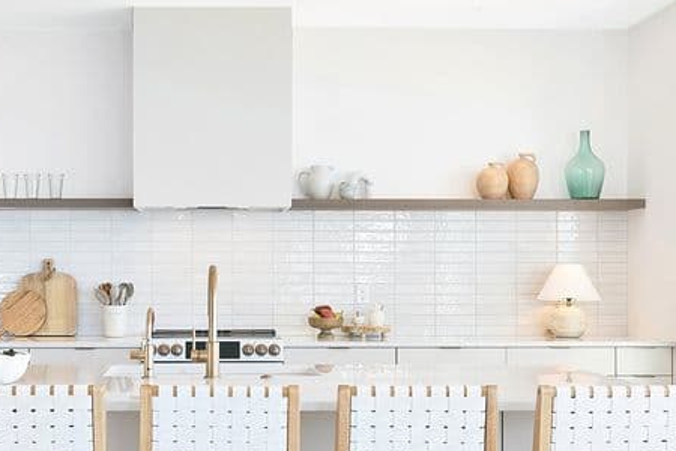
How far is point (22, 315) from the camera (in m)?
5.51
